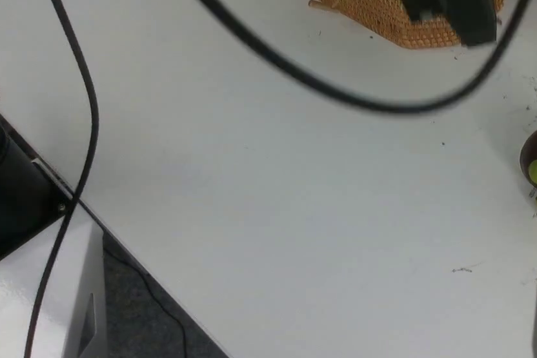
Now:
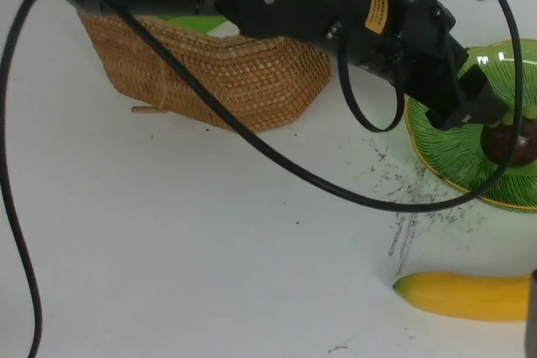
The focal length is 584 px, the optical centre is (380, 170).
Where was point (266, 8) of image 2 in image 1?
moved
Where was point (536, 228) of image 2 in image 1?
out of view
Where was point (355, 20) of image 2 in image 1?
moved
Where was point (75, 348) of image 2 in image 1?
[226, 209]
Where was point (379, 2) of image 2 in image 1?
moved
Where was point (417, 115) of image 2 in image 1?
out of view
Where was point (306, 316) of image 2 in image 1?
[438, 233]
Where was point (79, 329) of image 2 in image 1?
[232, 194]
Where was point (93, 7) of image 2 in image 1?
moved
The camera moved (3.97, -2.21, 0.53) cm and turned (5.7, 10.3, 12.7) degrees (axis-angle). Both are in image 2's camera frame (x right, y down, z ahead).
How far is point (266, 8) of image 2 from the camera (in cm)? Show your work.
In image 1: it moved, so can't triangulate
Estimated depth ≈ 33.6 cm
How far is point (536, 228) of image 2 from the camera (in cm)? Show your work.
In image 1: out of view, so can't triangulate
Estimated depth ≈ 55.7 cm
